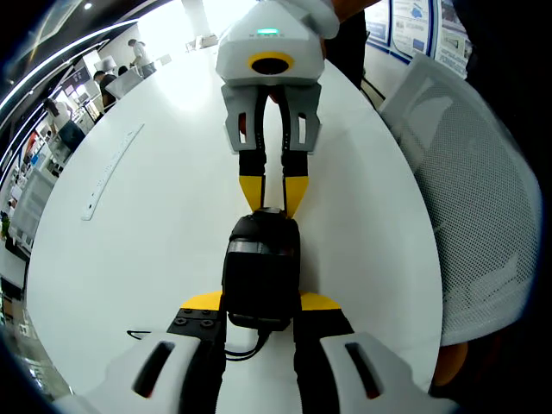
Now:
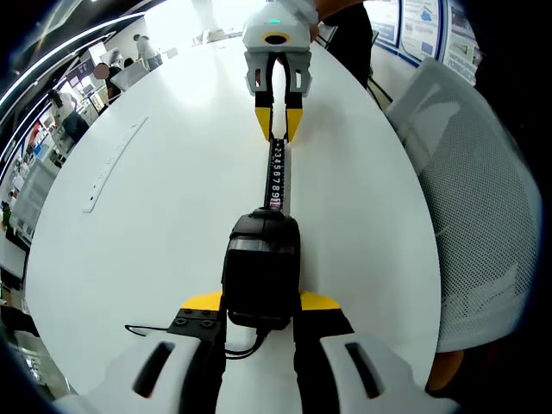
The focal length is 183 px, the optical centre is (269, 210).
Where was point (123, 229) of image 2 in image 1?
[122, 236]
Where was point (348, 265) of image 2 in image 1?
[347, 264]
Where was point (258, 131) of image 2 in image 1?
hidden
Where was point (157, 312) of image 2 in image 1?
[157, 315]
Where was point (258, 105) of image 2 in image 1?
moved
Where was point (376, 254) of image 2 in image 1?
[375, 252]
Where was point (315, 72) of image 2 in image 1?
hidden
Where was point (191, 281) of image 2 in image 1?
[191, 285]
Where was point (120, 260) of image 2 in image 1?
[120, 267]
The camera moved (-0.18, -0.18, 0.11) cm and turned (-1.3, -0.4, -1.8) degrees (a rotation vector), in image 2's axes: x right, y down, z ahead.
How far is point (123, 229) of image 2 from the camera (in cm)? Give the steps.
Match in image 1: (122, 236)
Lens distortion: too large to triangulate
Depth ≈ 20.4 cm
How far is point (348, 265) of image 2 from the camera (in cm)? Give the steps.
Match in image 1: (347, 264)
Lens distortion: too large to triangulate
Depth ≈ 16.5 cm
